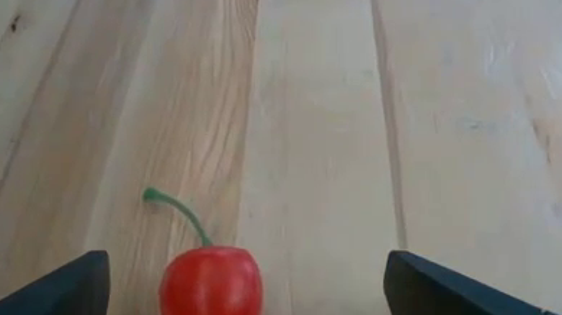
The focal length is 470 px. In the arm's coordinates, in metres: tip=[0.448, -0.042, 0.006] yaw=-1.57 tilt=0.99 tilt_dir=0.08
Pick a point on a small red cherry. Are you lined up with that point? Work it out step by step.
Small red cherry: pixel (211, 299)
Going straight down, the gripper lands at: (256, 271)
Offset right in the image ≈ -0.010 m
Offset up in the image ≈ -0.008 m
Image right, in the arm's axes = (cos(yaw), sin(yaw)) = (cos(-1.57), sin(-1.57)) = (0.001, -1.000)
Image up, in the arm's axes = (-sin(yaw), cos(yaw)) = (1.000, 0.001)
Move = offset right × image right + offset up × image up = -0.010 × (0.001, -1.000) + (-0.008) × (1.000, 0.001) = (-0.008, 0.010) m
New position = tip + move = (0.448, -0.042) + (-0.008, 0.010) = (0.440, -0.032) m
Distance to move = √((-0.008)² + 0.010²) = 0.013 m
Lined up (within 0.02 m)? 0.013 < 0.02, so yes
